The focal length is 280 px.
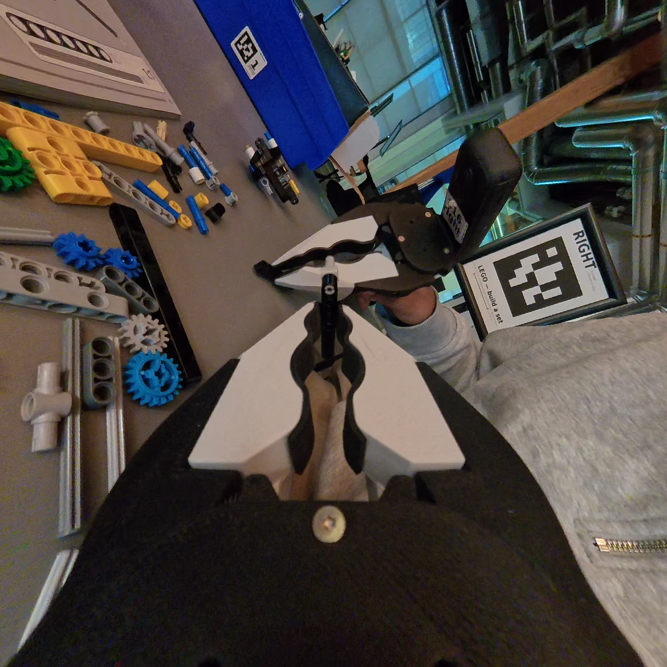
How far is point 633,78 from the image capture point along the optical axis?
2.076m

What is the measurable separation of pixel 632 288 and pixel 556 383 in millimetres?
3382

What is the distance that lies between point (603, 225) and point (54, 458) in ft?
13.380

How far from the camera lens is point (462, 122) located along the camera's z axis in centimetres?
443.7

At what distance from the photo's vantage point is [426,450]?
67 millimetres

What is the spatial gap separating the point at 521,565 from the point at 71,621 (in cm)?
7.1

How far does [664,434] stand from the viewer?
0.192 meters

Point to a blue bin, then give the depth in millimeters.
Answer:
[288, 83], 369 millimeters

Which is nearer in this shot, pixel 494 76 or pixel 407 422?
pixel 407 422

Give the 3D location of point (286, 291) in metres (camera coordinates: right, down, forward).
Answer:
(-0.043, -0.038, 0.254)

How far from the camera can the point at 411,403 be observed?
79 millimetres

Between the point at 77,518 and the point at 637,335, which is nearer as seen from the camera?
the point at 77,518

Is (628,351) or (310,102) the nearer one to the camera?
(628,351)

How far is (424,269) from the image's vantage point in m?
0.238

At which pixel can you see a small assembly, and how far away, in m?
(328,294), 0.137 m

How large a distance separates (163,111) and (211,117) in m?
0.089

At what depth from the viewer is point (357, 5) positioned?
4.790m

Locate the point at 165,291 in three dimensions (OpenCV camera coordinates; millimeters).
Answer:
(-76, -19, 126)

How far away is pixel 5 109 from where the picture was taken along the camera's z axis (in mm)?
97
